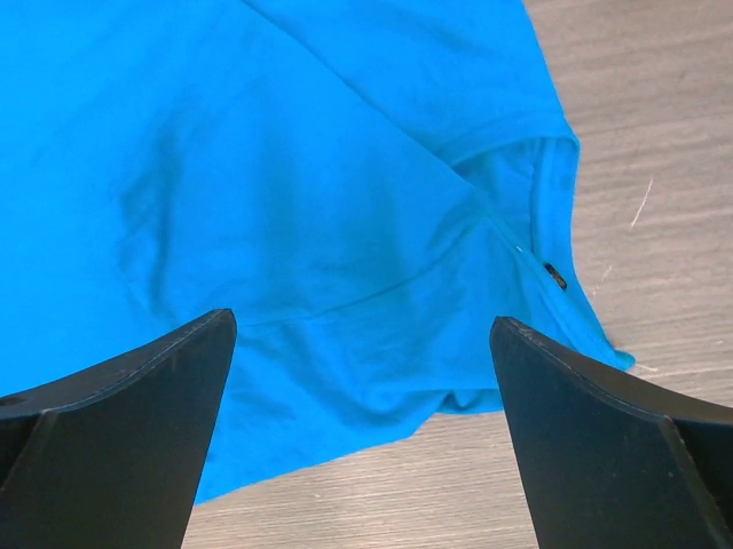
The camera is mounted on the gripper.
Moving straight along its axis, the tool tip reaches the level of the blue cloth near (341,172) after 12.5 cm.
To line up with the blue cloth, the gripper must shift left.
